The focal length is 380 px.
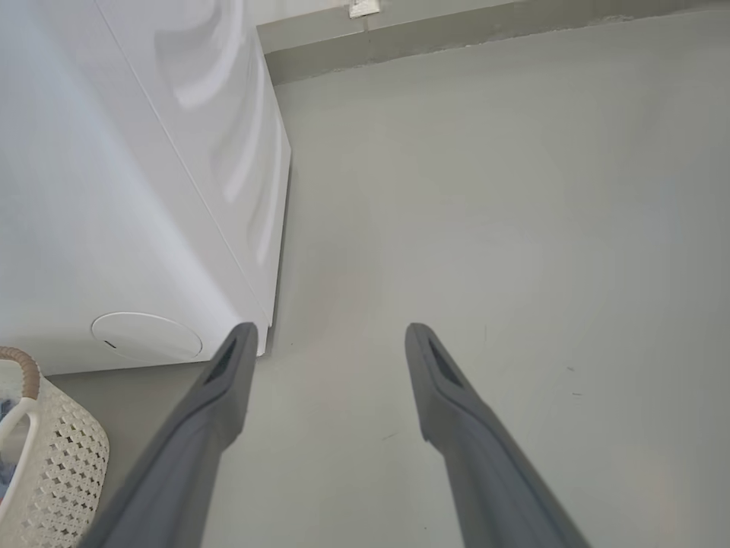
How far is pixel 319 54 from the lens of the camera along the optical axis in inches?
31.35

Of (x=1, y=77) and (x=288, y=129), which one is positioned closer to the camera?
(x=1, y=77)

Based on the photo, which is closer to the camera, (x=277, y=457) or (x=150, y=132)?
(x=150, y=132)

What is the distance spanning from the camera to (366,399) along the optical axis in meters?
0.376

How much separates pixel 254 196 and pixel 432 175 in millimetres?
285

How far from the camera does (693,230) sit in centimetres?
45.7

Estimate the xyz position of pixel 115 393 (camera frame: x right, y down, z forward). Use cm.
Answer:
(-29.1, 14.0, 40.5)

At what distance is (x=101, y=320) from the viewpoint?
32.2 centimetres

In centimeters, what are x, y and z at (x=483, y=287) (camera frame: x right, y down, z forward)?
(13.1, 1.5, 44.3)

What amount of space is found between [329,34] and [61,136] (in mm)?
763

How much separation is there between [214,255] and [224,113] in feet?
0.487

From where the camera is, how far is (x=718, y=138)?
548 mm

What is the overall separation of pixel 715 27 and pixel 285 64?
847 mm

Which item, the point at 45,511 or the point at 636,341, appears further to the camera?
the point at 636,341

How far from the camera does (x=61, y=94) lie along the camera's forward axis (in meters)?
0.162

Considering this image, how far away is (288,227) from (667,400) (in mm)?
458

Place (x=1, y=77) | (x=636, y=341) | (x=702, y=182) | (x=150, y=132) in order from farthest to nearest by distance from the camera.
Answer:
(x=702, y=182) > (x=636, y=341) > (x=150, y=132) > (x=1, y=77)

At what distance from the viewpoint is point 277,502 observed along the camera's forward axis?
32.5cm

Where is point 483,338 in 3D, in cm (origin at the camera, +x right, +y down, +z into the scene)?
(12.0, 6.6, 40.4)

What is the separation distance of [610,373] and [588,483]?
0.103 metres

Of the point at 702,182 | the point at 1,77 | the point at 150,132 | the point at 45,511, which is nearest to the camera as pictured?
the point at 1,77

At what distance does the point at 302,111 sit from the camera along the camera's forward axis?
0.752 meters

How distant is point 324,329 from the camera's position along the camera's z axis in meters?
0.432
